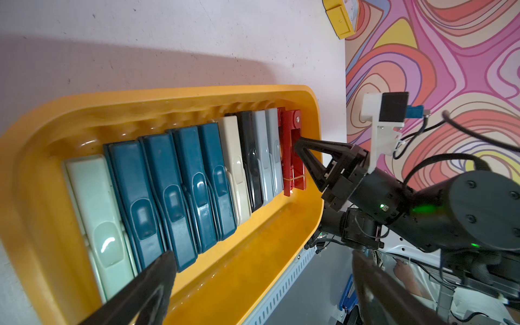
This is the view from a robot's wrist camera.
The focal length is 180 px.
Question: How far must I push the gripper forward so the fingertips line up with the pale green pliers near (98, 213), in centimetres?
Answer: 4.5

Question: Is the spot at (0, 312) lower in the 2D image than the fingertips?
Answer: yes

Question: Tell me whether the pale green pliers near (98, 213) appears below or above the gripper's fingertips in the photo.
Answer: above

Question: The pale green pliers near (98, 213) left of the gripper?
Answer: yes

